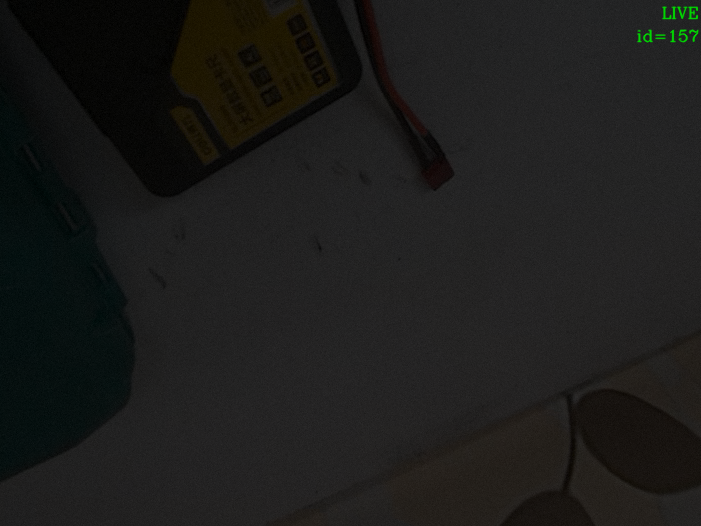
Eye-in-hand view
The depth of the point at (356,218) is thirteen inches.
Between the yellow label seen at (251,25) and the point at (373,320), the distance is seven inches.
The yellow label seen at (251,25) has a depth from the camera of nine inches.
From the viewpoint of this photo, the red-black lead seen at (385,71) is ten inches away.
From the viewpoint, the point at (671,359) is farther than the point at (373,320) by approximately six inches.
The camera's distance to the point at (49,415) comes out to ten inches.
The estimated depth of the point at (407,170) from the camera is twelve inches.
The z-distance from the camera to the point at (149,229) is eleven inches.
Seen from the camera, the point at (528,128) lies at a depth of thirteen inches.
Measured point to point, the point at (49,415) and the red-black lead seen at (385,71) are seven inches apart.
